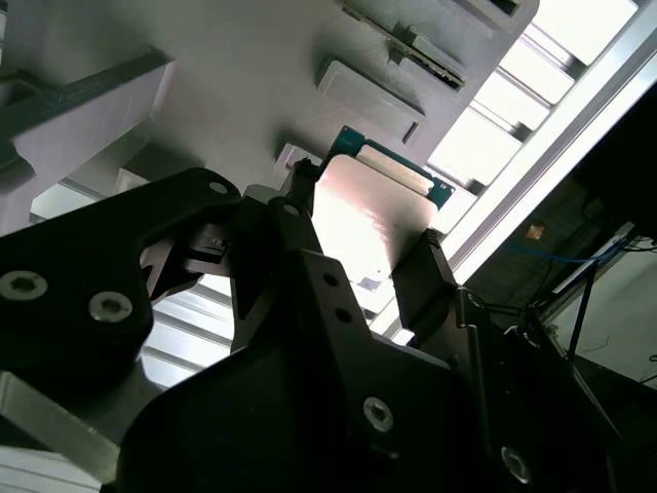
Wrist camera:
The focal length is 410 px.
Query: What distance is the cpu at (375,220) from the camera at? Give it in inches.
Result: I'd estimate 5.8 in.
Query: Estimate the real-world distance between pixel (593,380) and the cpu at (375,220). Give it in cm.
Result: ~174.1 cm
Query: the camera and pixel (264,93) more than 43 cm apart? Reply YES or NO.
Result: NO
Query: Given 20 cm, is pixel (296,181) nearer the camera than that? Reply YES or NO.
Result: YES
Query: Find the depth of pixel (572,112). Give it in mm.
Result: Somewhere near 222 mm.
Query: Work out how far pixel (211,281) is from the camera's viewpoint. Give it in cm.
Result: Somewhere near 28.4 cm.
